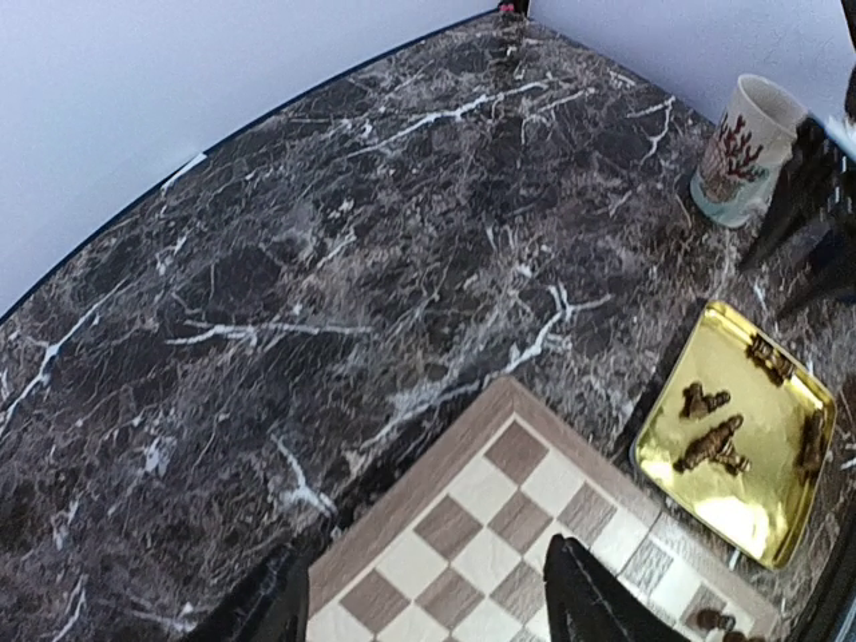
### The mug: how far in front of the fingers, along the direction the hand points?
approximately 31.0 cm

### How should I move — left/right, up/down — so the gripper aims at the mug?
29.2 cm right, 6.5 cm up

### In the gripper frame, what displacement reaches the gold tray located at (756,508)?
25.8 cm right, 15.2 cm down, 12.4 cm forward

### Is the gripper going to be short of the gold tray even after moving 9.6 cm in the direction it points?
yes

